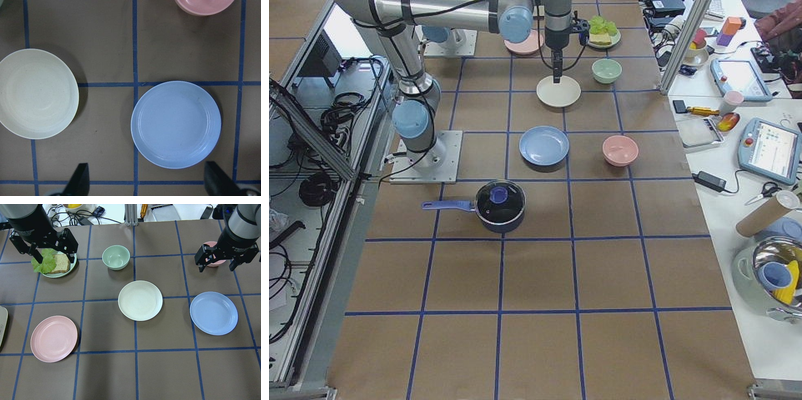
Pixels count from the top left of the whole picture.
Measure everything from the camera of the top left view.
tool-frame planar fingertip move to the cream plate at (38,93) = 230 millimetres to the left; 43 millimetres up.
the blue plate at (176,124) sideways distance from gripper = 93 millimetres to the right.
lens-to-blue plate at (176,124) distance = 445 millimetres.
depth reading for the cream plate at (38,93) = 439 millimetres.
